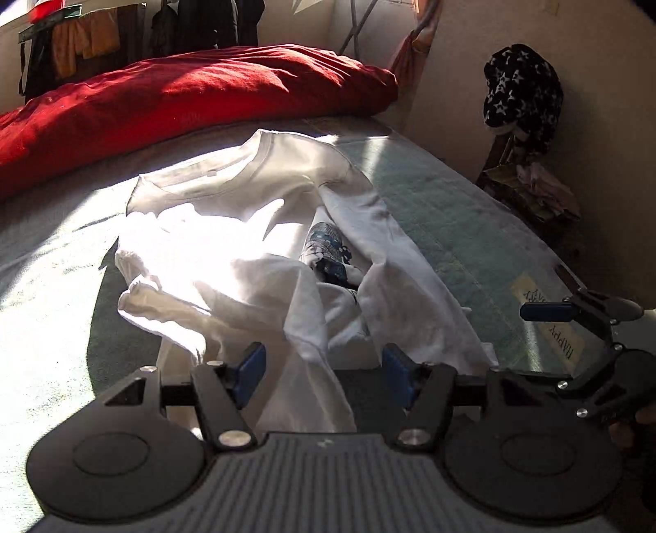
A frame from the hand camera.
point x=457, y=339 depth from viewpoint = 221mm
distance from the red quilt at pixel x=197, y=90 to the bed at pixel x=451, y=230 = 524mm
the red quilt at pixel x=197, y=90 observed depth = 469mm
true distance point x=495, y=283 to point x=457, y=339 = 212mm
